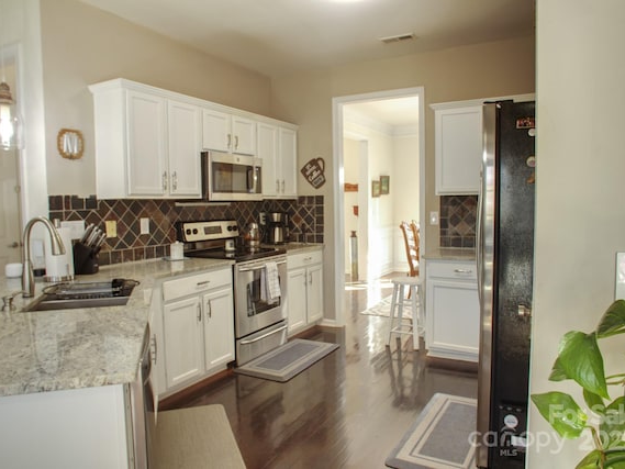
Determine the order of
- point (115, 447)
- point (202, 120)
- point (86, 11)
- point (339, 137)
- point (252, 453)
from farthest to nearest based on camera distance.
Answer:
point (339, 137), point (202, 120), point (86, 11), point (252, 453), point (115, 447)

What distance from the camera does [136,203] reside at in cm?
353

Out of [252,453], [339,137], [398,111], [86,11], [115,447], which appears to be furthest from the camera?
[398,111]

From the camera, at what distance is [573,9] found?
3.26 ft

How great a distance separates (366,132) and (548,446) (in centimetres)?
683

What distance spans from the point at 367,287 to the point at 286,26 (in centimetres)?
449

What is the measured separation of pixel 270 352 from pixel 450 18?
3169 mm

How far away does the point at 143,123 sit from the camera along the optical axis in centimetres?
319

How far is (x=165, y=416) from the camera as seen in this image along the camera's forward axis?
9.21ft

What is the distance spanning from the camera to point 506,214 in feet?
7.07

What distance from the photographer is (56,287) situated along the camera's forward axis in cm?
240

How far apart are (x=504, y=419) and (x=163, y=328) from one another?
2.11m

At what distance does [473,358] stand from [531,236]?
6.45 feet

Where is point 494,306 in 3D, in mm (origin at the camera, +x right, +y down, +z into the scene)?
(878, 349, 2158)

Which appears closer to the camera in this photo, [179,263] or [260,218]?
[179,263]

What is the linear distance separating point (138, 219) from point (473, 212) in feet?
9.76

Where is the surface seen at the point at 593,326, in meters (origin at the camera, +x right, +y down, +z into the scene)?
(0.64, 0.21, 1.02)

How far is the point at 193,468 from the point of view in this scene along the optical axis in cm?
228

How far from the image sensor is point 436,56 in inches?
170

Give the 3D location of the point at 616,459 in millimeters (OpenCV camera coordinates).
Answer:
(466, 345, 687)

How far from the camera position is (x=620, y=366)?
3.16 ft

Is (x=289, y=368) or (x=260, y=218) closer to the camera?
(x=289, y=368)

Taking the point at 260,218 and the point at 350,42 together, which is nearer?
the point at 350,42
